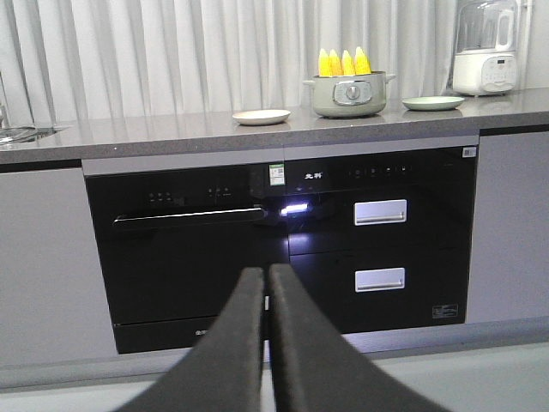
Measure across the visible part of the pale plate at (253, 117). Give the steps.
Real size ≈ 17.2 cm
Endpoints: (235, 119), (288, 115)
Apparent size = √((288 − 235)² + (119 − 115)²) = 53 px
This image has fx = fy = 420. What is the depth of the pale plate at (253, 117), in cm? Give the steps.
Depth = focal length × real size ÷ apparent size = 420 × 17.2 ÷ 53 = 136.3 cm
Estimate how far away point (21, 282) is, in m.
1.32
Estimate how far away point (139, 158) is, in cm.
123.4
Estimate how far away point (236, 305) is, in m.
0.09
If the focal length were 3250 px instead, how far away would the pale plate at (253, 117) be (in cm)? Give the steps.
Depth = focal length × real size ÷ apparent size = 3250 × 17.2 ÷ 53 = 1054.7 cm
